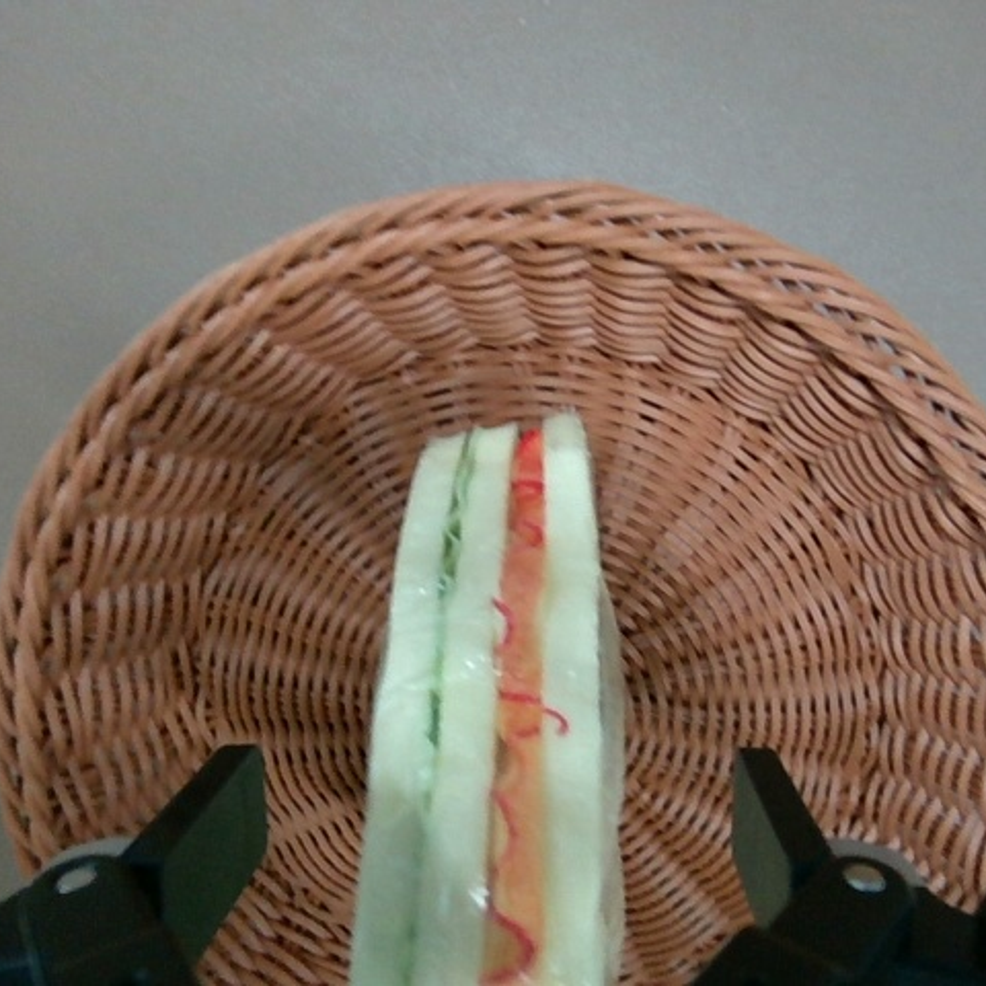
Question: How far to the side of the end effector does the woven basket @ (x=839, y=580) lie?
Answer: About 9.7 cm right.

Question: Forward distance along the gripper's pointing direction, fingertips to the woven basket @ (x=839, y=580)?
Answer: About 8.3 cm along the axis.

